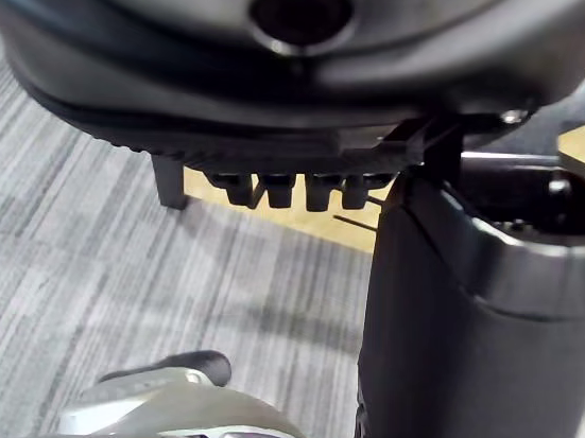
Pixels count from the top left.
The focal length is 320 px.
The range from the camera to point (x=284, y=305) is 57.6 centimeters.
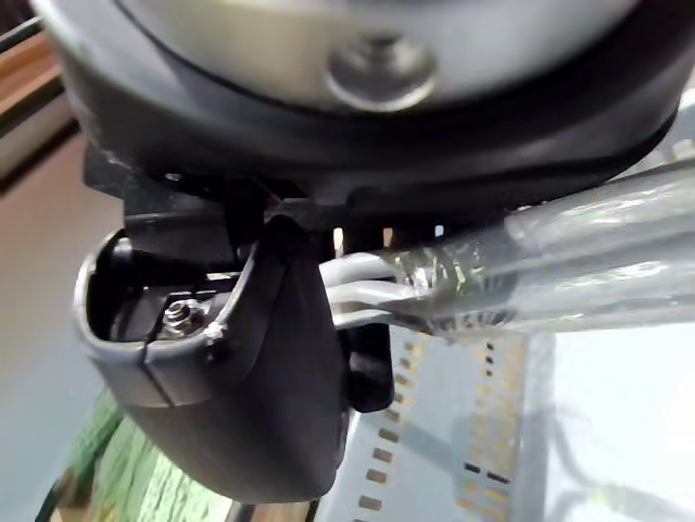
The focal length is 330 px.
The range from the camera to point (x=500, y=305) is 7.7 centimeters.
